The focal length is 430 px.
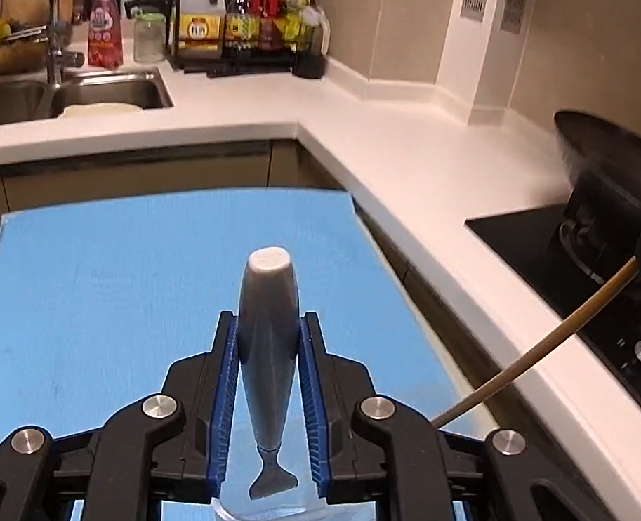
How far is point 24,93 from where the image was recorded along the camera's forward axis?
0.857m

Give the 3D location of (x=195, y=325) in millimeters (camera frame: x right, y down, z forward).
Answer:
(-132, 71, 447)

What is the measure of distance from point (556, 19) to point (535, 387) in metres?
0.868

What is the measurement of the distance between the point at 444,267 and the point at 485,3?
71.8 cm

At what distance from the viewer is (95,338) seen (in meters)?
0.403

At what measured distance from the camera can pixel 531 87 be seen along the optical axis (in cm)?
93.4

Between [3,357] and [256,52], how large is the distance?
1015 mm

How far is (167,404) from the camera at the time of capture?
78mm

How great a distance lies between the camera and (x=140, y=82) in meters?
0.964

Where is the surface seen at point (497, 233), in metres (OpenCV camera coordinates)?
(0.260, -0.034, 0.596)

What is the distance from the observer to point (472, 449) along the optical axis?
0.075m

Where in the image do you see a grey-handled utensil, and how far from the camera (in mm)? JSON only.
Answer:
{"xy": [268, 343], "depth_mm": 110}

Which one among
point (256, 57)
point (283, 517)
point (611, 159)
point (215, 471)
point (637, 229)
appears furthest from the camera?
point (256, 57)

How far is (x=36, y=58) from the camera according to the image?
866mm

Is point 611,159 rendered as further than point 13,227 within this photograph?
Yes

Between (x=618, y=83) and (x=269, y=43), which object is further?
(x=269, y=43)

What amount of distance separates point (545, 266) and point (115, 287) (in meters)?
0.561

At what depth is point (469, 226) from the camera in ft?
1.962
